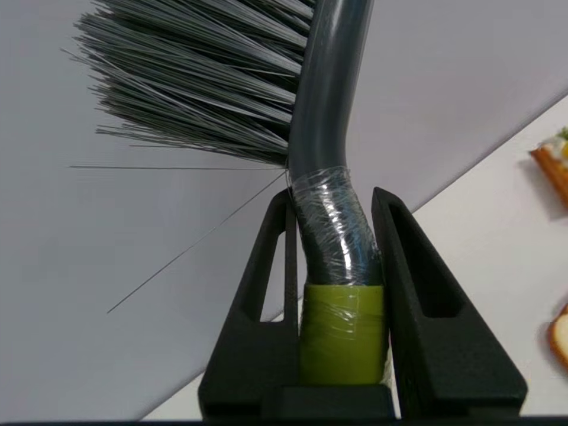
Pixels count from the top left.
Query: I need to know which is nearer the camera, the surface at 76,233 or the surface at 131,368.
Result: The surface at 76,233
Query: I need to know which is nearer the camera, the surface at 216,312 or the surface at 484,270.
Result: The surface at 484,270
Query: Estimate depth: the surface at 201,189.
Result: 36.0 centimetres
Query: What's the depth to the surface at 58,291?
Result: 36.7 centimetres
